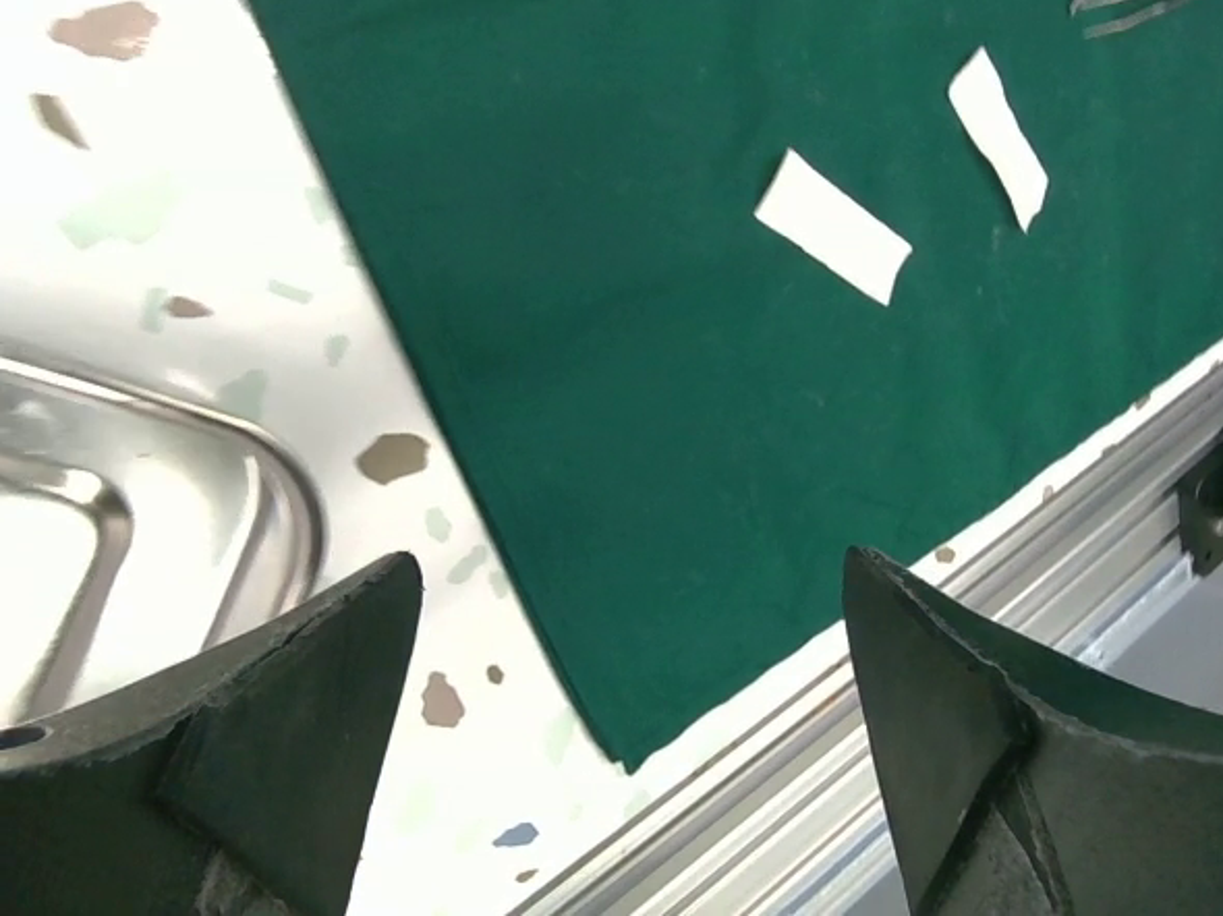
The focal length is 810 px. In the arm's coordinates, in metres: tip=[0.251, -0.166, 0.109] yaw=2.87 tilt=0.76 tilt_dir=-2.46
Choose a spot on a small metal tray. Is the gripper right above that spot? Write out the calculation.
Small metal tray: at (162, 531)
Going straight down, the gripper lands at: (477, 437)
Gap right in the image ≈ -0.079 m
Gap up in the image ≈ -0.015 m
Image right, in the arm's axes = (cos(yaw), sin(yaw)) = (cos(2.87), sin(2.87)) = (-0.963, 0.268)
Image up, in the arm's axes = (-sin(yaw), cos(yaw)) = (-0.268, -0.963)
Move = gap right × image right + gap up × image up = -0.079 × (-0.963, 0.268) + (-0.015) × (-0.268, -0.963) = (0.080, -0.007) m
New position = tip + move = (0.251, -0.166) + (0.080, -0.007) = (0.331, -0.173) m
Length of the move = √(0.080² + (-0.007)²) = 0.080 m
Lined up (within 0.02 m)? 0.080 ≥ 0.02, so no
